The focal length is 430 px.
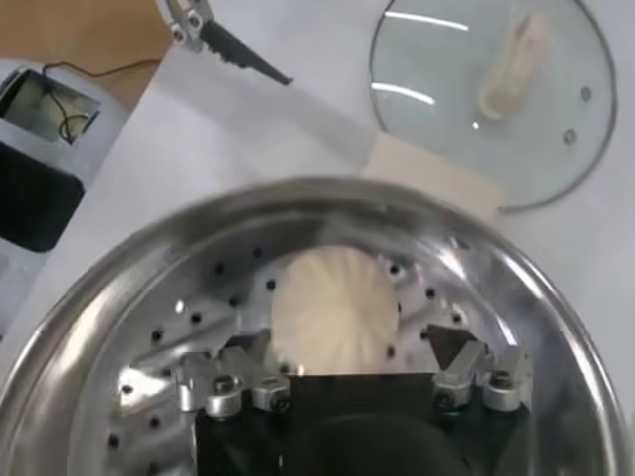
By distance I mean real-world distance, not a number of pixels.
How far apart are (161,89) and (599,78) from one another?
0.485 m

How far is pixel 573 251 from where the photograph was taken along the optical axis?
444 mm

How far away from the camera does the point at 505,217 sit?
44.3cm

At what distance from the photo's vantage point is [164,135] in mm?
427

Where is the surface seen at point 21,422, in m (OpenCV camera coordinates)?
(-0.132, 0.083, 0.194)

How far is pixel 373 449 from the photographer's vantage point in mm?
121

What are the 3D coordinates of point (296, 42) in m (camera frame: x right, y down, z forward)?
(-0.021, -0.205, 0.452)

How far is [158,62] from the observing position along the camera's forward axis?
1.263 metres

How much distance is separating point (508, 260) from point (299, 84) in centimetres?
29.1

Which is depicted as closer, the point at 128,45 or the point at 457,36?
the point at 457,36

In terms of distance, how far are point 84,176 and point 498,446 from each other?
99.0cm

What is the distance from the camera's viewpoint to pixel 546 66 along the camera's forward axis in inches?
18.59

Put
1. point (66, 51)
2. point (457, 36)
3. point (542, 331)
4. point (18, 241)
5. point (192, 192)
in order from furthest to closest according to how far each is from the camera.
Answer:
point (66, 51)
point (18, 241)
point (457, 36)
point (192, 192)
point (542, 331)

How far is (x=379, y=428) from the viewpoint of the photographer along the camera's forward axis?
0.426 feet

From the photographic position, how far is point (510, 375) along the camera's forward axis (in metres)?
0.152

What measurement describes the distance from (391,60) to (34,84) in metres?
0.935

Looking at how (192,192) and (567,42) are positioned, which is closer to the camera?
(192,192)
